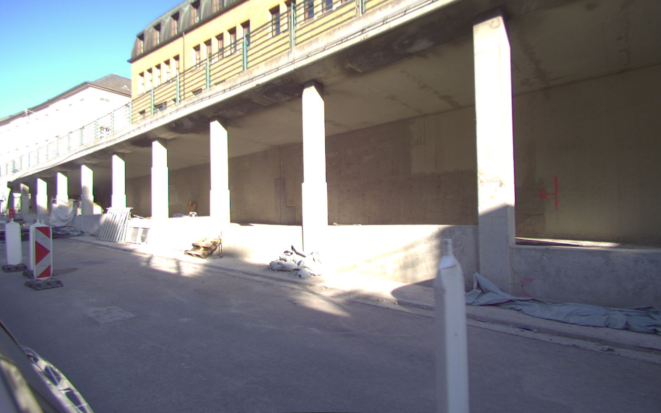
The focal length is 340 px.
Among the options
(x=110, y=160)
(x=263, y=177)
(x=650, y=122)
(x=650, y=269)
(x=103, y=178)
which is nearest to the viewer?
(x=650, y=269)

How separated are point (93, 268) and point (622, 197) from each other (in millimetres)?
13171

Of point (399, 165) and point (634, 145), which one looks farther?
point (399, 165)

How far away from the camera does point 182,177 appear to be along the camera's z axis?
2148 centimetres

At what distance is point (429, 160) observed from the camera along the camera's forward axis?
1130 centimetres

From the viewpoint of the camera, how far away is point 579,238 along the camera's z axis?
8672 mm

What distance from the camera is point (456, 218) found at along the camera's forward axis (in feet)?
35.2

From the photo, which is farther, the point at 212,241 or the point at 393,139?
the point at 393,139

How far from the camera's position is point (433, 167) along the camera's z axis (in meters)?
11.2

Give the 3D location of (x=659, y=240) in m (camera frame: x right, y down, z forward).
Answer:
(7.52, 0.77, 7.72)

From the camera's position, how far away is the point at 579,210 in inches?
342

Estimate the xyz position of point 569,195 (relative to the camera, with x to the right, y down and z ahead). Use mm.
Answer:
(6269, -245, 8819)

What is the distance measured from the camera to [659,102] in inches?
305

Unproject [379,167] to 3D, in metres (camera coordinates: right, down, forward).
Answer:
(1.98, -1.34, 12.53)

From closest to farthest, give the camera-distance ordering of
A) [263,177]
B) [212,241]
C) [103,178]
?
[212,241], [263,177], [103,178]

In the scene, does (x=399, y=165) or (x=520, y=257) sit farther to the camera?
(x=399, y=165)

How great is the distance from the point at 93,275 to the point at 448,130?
10.5 meters

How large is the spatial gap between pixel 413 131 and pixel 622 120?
5.37 m

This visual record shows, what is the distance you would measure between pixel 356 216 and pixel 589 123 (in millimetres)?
7479

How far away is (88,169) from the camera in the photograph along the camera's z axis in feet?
61.6

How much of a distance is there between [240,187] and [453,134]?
1099 centimetres

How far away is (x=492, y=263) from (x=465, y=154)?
5.81 m

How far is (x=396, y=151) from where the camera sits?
39.8 feet
